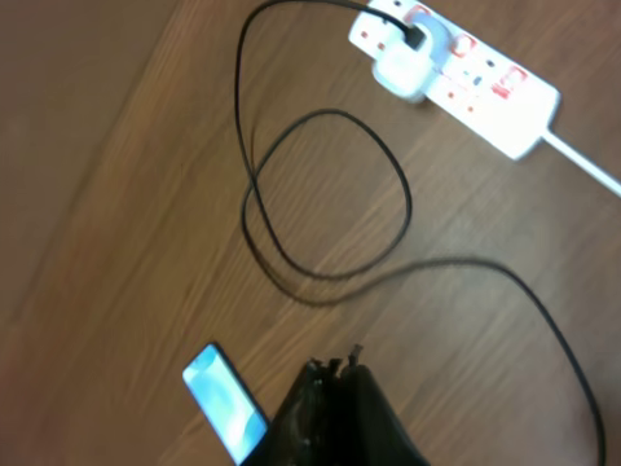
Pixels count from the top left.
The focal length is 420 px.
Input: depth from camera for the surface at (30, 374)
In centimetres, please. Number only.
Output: 74.8
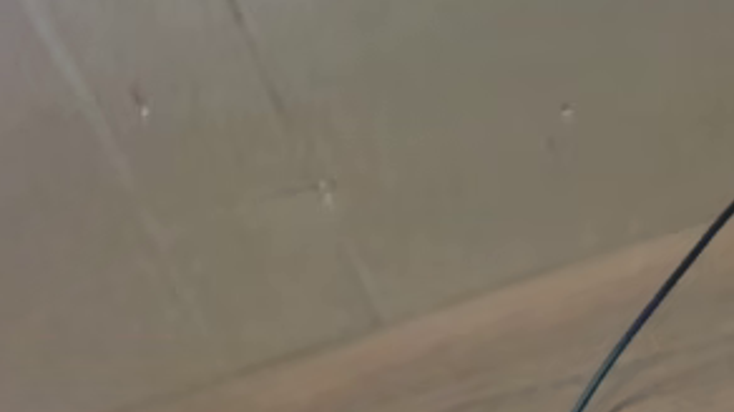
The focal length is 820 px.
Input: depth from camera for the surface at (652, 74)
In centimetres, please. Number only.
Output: 56.8
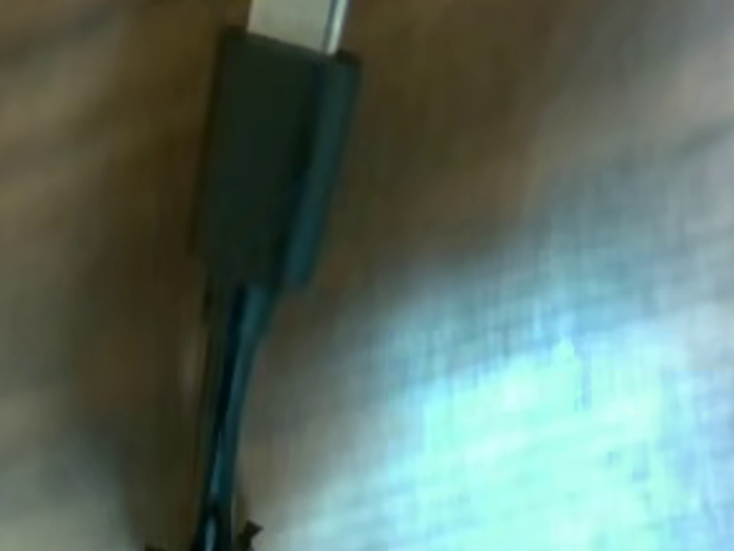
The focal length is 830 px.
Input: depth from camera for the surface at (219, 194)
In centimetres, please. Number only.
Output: 7.4
